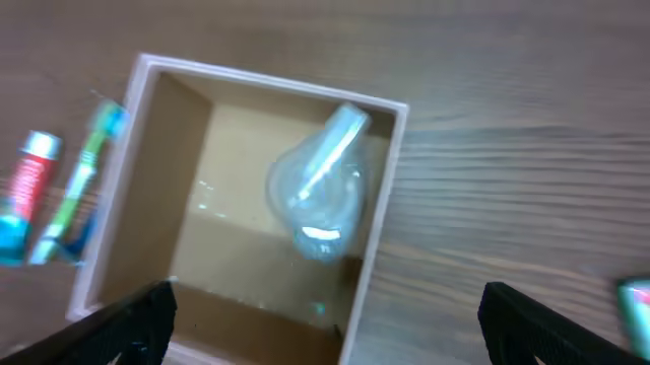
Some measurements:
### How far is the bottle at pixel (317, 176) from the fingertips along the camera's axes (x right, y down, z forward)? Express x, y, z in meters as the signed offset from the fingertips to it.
(-0.002, -0.037, 0.043)

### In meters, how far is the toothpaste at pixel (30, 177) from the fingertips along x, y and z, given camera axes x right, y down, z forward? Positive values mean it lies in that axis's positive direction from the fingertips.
(-0.306, -0.038, 0.248)

